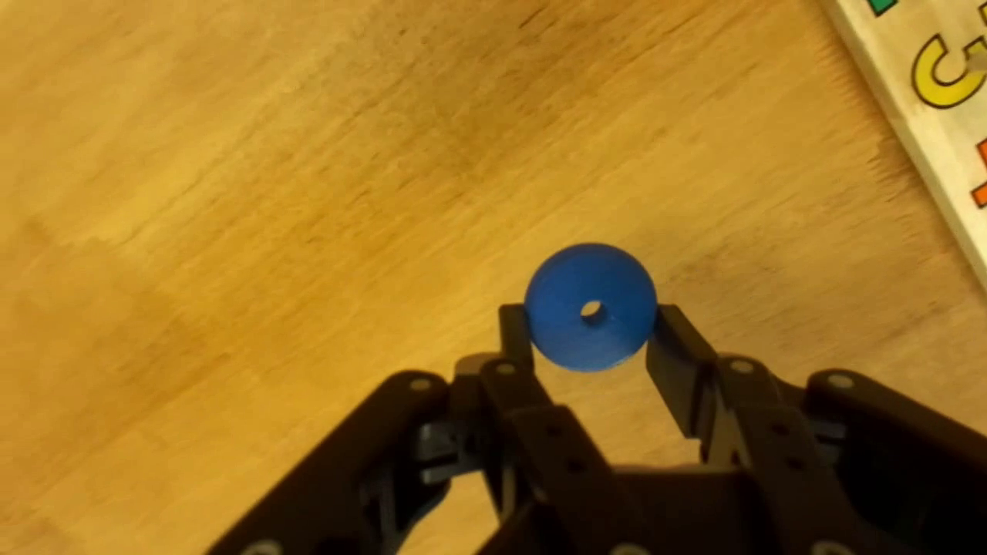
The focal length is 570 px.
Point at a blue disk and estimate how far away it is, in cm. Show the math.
Location: (591, 272)
Edges: (577, 244), (605, 368)
Apparent size = √((605 − 577)² + (368 − 244)²) = 127 px
Actual size ≈ 3.7 cm
Distance from the camera = focal length × actual size / apparent size = 570 × 3.7 / 127 = 16.6 cm
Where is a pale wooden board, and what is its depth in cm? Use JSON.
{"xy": [916, 43], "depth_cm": 19.2}
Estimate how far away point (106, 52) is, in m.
0.215
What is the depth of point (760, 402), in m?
0.112
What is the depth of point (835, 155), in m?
0.217
